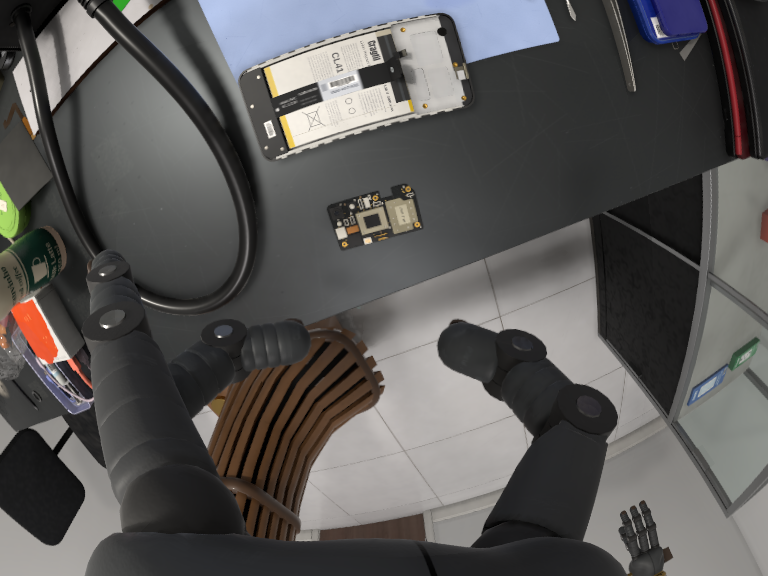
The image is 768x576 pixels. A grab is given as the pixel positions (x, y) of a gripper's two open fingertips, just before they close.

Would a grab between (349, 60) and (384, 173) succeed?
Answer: No

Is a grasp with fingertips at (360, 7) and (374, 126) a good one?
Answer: No

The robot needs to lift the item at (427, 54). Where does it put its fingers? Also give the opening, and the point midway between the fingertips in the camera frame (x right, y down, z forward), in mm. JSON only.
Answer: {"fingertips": [[312, 35], [346, 147]], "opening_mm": 88, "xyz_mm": [-38, -138, 211]}

